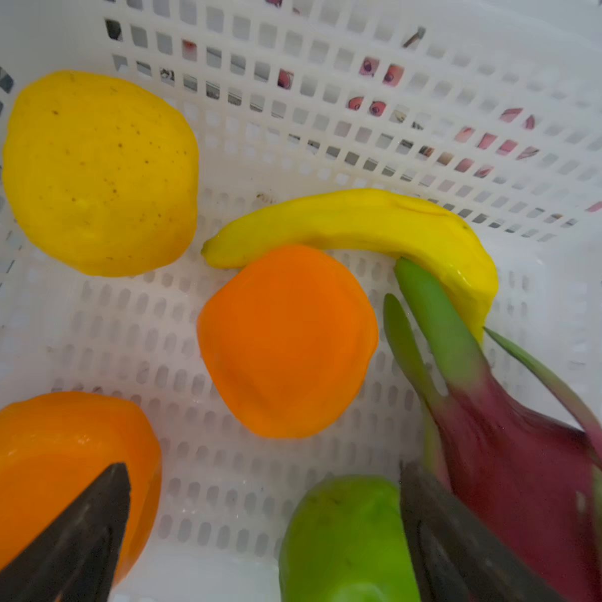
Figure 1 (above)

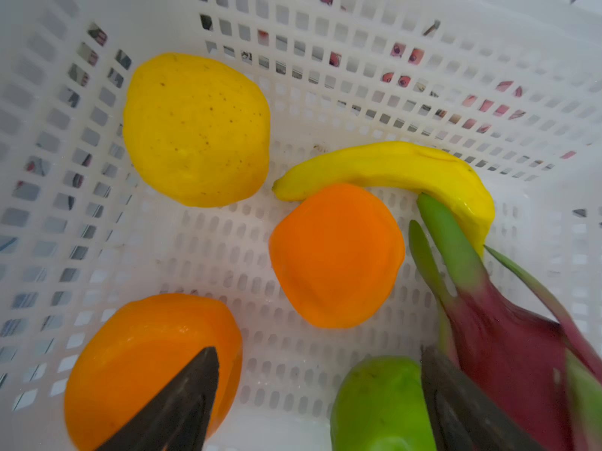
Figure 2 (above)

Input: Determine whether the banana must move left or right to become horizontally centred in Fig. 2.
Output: Left.
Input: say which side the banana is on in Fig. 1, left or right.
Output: Right.
